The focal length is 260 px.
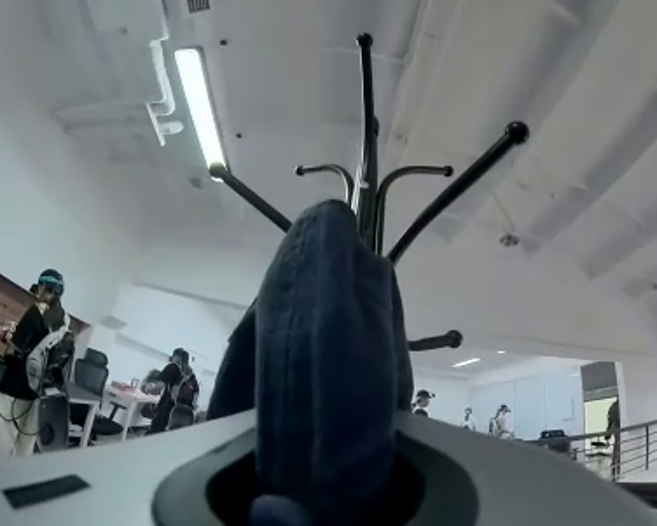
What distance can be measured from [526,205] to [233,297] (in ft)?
12.463

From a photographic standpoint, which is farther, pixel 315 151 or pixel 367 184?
pixel 315 151

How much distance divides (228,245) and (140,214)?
1.318 meters

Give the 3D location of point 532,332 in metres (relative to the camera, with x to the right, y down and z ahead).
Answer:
(2.844, 0.948, 3.100)

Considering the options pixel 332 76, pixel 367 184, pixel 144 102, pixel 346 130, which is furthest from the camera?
pixel 346 130

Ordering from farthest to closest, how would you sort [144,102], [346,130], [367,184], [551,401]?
1. [551,401]
2. [346,130]
3. [144,102]
4. [367,184]

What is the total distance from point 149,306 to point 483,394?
639.5 centimetres

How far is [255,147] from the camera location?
8.738 ft

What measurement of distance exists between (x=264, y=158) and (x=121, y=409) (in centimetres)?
360.4

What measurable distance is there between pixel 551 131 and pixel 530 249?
1989 millimetres

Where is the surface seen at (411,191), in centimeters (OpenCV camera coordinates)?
(95.0, -82.3, 291.5)

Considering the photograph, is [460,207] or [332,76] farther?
[460,207]

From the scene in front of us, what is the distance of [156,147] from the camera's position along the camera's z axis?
244.3 centimetres

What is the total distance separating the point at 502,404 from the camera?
4286 mm

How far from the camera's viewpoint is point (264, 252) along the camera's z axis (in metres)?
3.413

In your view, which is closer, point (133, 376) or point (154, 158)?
point (154, 158)

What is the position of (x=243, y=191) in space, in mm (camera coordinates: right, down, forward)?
(-103, -88, 308)

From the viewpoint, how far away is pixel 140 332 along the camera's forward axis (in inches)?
129.49

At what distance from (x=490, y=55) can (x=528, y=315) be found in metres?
3.244

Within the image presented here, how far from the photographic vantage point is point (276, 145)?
2627 millimetres

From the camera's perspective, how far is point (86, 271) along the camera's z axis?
231.8 cm

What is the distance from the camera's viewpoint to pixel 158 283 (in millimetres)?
3127

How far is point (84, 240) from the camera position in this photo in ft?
7.422
